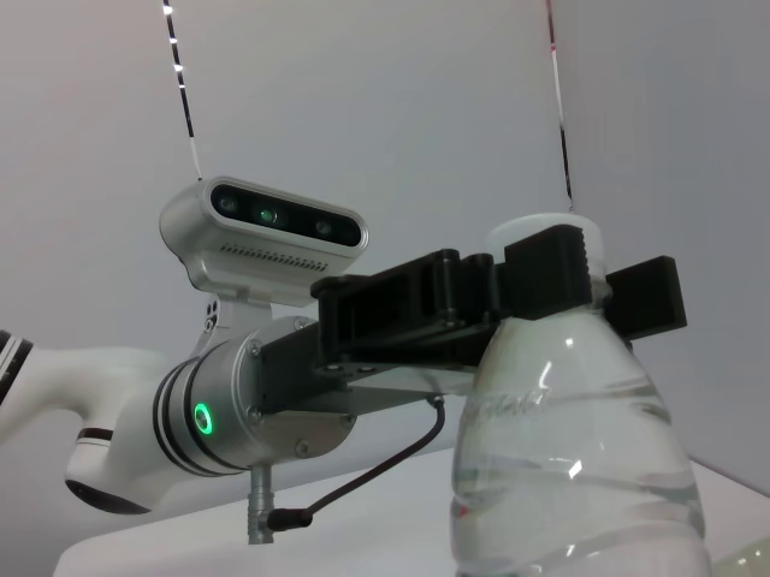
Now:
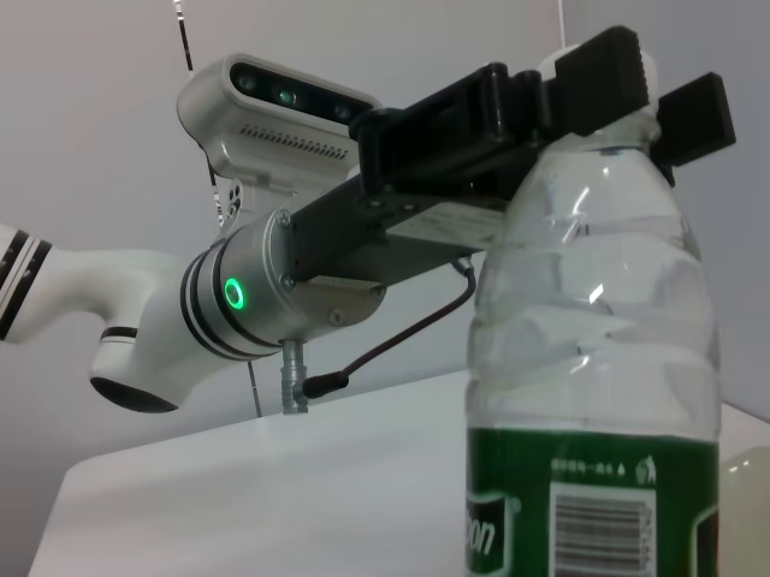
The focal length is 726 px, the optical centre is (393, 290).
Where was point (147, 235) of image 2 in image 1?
[143, 313]
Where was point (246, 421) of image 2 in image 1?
[237, 504]
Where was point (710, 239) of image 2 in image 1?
[707, 325]
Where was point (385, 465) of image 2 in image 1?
[378, 557]
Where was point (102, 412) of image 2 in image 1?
hidden
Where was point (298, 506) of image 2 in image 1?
out of view
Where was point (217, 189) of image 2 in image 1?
hidden
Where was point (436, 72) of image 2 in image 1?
[433, 155]
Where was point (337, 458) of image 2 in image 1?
[328, 547]
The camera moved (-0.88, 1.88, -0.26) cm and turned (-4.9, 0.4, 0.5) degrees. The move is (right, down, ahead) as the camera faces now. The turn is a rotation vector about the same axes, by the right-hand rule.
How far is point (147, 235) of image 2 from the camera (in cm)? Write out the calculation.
In image 1: (143, 313)
Lens distortion: small
Corrected for the turn = (143, 313) rotated by (4.9, -0.4, -0.5) degrees = (137, 253)
Parallax in y = 253 - 235 = 18 px
Pixels from centre = 253 - 290 = -37 px
Depth = (focal length · move down - pixels from centre · move ahead) / parallax = (726 · 1.88 - (-37) · (-0.26)) / 18 = (1364.88 - 9.62) / 18 = 1355.26 / 18 = 75.3 cm
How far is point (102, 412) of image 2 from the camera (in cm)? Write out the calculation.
In image 1: hidden, so can't triangulate
Depth by eye ≈ 76.9 cm
